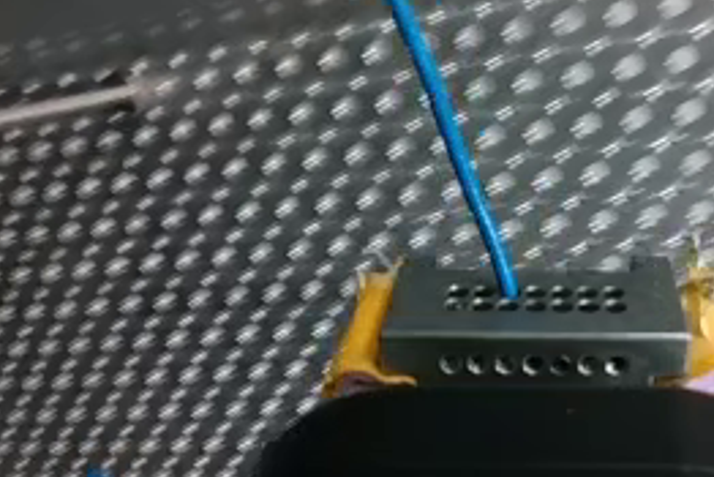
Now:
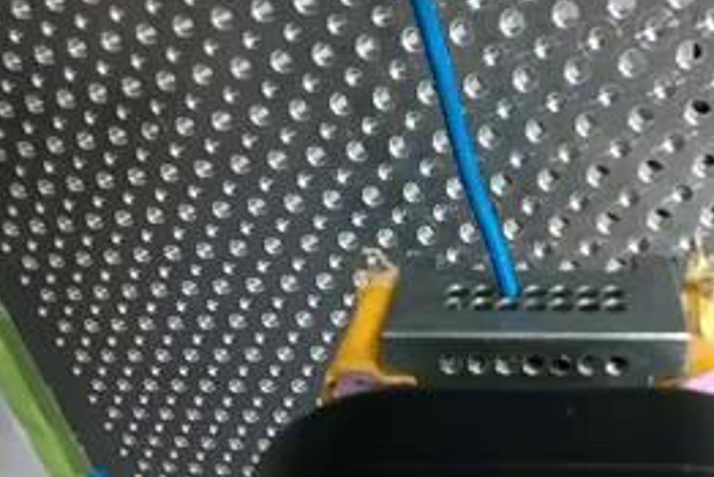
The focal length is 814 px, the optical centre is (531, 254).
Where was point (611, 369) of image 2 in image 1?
moved
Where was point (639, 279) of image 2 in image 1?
on the gripper
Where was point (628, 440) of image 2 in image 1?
on the gripper
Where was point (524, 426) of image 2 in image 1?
on the gripper
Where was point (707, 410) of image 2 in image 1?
on the gripper
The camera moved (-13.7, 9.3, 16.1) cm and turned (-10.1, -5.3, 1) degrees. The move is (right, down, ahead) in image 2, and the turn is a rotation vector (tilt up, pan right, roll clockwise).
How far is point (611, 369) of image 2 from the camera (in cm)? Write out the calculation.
In image 1: it moved, so can't triangulate
Depth: about 11.1 cm
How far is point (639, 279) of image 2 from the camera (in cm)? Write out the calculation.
In image 1: it moves with the camera, so can't triangulate
Depth: about 12.0 cm
